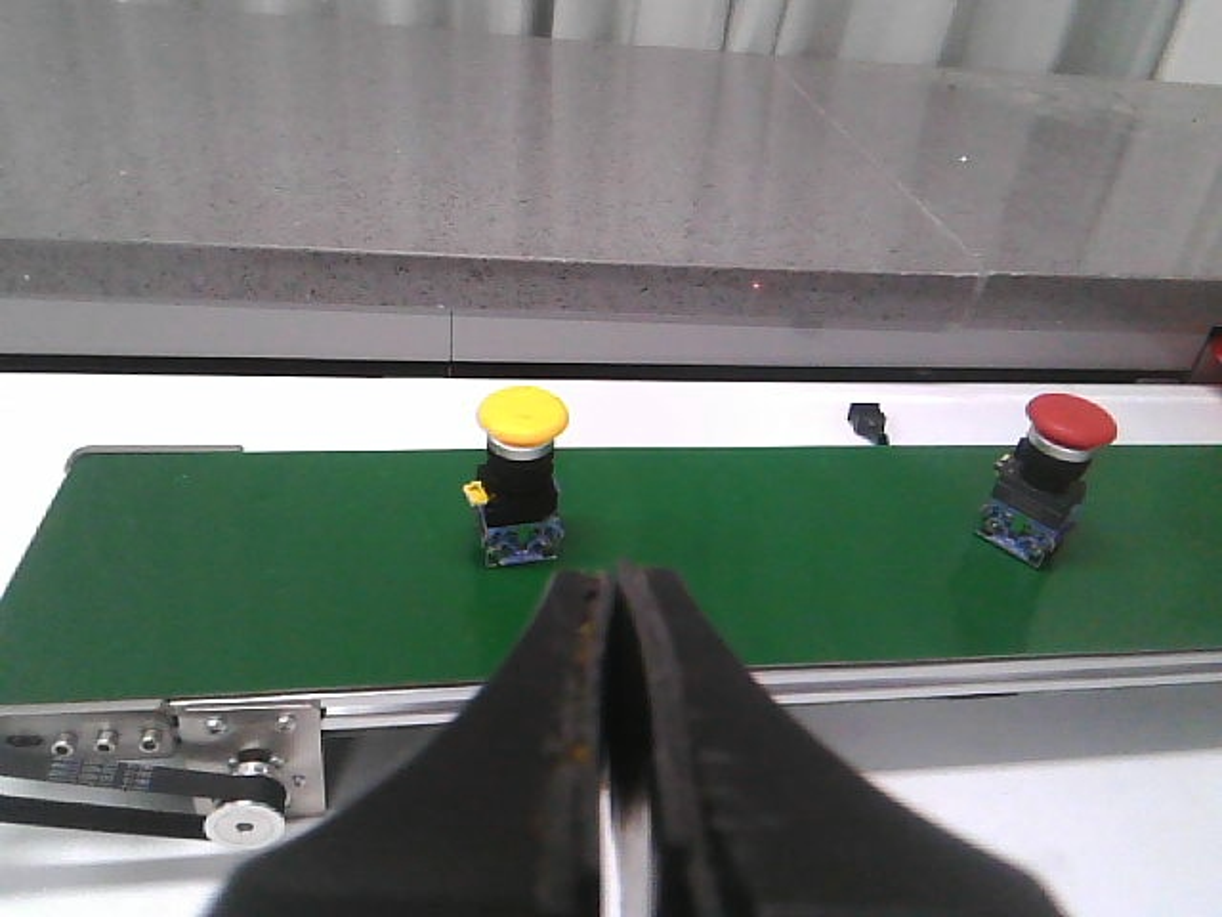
Operator: If the robot kept only the right half of the image, would the red button at 1072,421 still be visible?
Robot: Yes.
Operator: To close the gap between the yellow button at 524,415 and the red button at 1072,421 by moving only the red button at 1072,421, which way should the arm slide it in the image, right or left?
Robot: Left.
